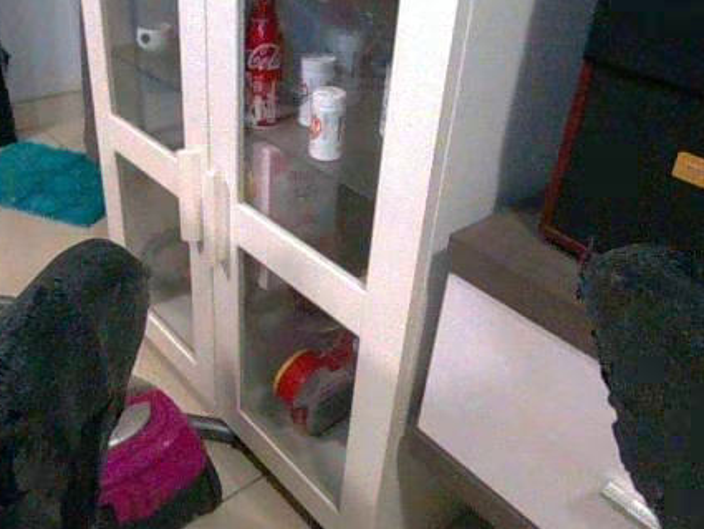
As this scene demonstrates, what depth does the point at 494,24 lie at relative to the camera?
1.693 ft

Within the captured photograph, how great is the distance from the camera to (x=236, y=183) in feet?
2.706

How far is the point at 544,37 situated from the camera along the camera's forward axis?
0.570 m

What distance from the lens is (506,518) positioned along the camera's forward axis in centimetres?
65.4

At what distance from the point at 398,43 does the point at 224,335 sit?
0.546 metres

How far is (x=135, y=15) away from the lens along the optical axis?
93.1 centimetres

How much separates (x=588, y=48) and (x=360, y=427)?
1.574 ft

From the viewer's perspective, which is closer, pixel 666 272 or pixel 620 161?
pixel 666 272

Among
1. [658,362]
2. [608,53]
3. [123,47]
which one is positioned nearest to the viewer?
[658,362]

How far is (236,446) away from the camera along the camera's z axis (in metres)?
1.033

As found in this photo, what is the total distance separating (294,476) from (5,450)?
0.913 m

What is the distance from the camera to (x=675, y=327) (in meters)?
0.079

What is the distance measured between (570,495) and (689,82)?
351 mm

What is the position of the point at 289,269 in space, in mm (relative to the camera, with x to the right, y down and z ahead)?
(-75, 5, 799)

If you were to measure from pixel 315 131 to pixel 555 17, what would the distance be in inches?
11.02

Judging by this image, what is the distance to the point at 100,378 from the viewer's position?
81 mm

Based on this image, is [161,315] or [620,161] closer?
[620,161]

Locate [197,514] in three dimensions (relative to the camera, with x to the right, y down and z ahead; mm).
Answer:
(-210, 339, 929)

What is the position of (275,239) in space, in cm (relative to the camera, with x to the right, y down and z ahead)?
(-9.2, -3.0, 80.5)

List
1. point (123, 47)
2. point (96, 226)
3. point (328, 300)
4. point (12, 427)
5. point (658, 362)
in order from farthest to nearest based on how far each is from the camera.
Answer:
point (96, 226)
point (123, 47)
point (328, 300)
point (658, 362)
point (12, 427)

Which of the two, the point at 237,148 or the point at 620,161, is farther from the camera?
the point at 237,148

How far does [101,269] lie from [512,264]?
1.645 feet

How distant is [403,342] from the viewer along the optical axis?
669 millimetres
